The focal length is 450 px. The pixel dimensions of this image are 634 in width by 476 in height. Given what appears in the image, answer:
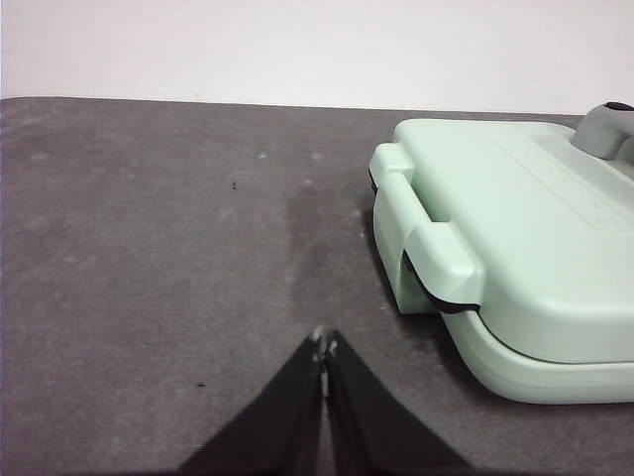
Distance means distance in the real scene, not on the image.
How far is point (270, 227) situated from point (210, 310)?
0.11 m

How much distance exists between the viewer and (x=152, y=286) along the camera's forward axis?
31.4 cm

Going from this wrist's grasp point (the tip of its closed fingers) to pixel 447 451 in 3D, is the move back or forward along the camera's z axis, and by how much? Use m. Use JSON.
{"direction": "back", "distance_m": 0.053}

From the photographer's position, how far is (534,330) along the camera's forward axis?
0.20 m

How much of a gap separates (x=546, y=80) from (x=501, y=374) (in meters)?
0.66

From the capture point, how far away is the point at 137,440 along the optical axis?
219 millimetres

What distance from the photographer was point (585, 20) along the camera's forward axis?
2.232 ft

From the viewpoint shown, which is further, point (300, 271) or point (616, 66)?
point (616, 66)

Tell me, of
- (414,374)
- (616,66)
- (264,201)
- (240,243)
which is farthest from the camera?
(616,66)

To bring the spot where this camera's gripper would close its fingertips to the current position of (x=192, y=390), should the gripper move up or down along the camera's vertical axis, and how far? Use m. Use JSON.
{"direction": "down", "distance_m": 0.053}

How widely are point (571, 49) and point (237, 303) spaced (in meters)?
0.68

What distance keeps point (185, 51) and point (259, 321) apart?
48.7 cm

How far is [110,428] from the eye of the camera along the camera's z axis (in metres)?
0.22

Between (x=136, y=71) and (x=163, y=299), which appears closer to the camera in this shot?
(x=163, y=299)

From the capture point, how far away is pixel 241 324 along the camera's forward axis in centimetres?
29.0

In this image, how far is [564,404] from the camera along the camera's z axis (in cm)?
23.0

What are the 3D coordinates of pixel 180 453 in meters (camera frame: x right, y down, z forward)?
(-0.069, 0.103, 0.216)

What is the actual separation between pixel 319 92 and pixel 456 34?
21.8 centimetres

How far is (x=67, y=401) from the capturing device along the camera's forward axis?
23.5cm

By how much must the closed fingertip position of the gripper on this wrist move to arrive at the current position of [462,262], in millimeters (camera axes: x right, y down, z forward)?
(69, -18, 105)

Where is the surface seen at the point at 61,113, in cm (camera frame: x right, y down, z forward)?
(-34.3, -16.3, 59.1)

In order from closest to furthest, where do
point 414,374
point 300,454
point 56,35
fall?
point 300,454, point 414,374, point 56,35

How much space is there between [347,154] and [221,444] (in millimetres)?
492

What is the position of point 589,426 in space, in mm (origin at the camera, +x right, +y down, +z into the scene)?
(144, 102, 244)

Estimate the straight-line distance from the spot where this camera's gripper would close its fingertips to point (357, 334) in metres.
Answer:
0.17

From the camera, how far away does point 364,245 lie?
0.38 meters

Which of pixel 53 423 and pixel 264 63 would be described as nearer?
pixel 53 423
